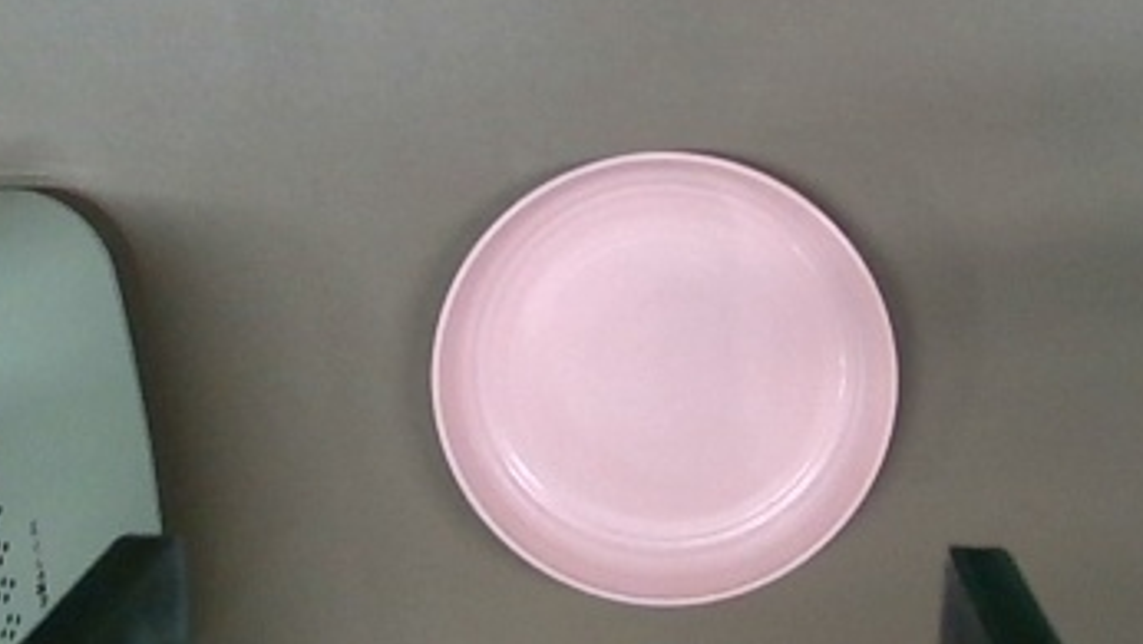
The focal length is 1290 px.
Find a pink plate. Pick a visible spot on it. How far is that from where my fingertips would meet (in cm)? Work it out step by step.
Where the fingertips would meet: at (567, 617), depth ≈ 16.4 cm
Pink plate: at (662, 378), depth ≈ 56.7 cm
Forward = object depth - fingertip depth = 56.7 - 16.4 = 40.3 cm
Right of the fingertips ≈ 1.7 cm
Down from the fingertips ≈ 4.6 cm
Total distance = √(forward² + right² + down²) = √(40.3² + 1.7² + 4.6²) = 40.6 cm
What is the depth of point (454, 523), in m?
0.579
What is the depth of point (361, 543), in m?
0.581
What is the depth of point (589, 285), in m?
0.563
